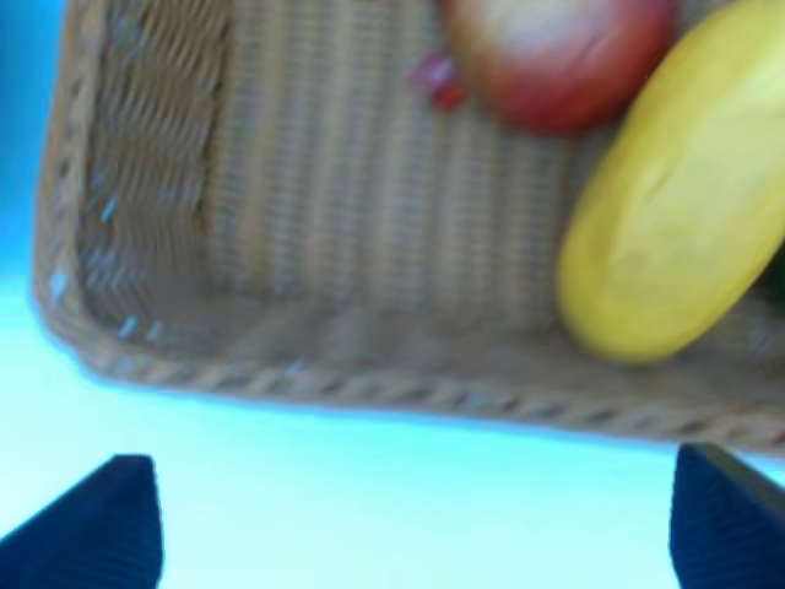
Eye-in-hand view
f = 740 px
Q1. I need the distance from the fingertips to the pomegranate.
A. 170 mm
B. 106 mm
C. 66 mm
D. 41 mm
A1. A

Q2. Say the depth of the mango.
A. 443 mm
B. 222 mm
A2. B

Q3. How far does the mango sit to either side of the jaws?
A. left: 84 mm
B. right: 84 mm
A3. B

